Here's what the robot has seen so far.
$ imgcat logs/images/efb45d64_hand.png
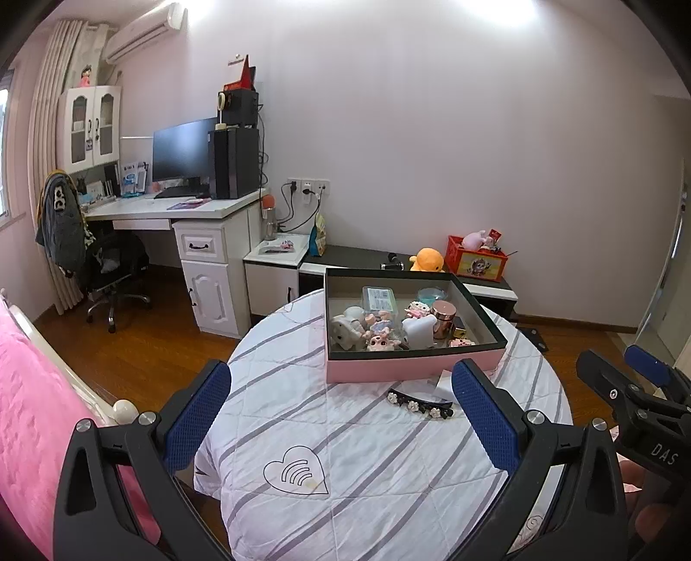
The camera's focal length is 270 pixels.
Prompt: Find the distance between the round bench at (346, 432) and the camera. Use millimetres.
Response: 281

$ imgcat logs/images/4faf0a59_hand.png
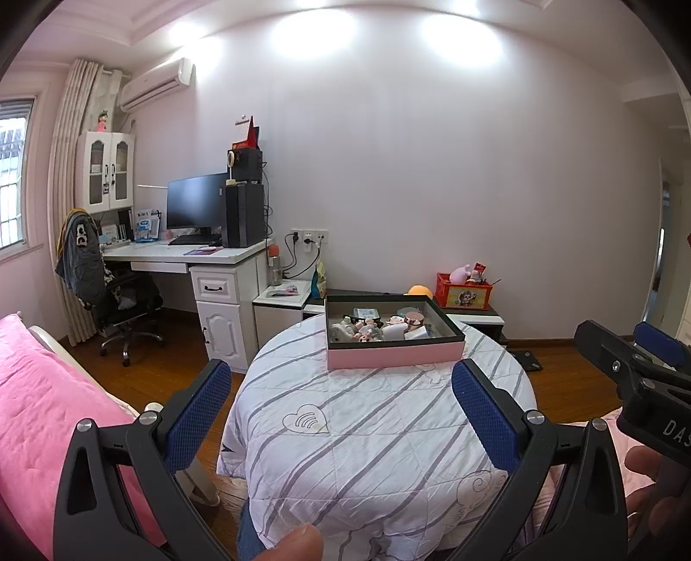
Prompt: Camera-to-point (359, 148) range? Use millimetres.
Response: 1505

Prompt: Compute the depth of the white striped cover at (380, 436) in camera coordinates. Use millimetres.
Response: 328

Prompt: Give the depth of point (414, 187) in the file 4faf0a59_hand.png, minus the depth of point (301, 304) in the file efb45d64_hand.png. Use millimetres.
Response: 1030

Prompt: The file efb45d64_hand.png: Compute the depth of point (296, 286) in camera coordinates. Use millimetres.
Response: 1351

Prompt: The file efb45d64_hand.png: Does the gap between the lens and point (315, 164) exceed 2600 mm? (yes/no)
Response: No.

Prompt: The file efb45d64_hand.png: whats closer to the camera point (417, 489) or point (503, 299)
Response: point (417, 489)

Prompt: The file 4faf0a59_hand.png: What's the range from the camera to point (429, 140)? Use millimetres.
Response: 1431

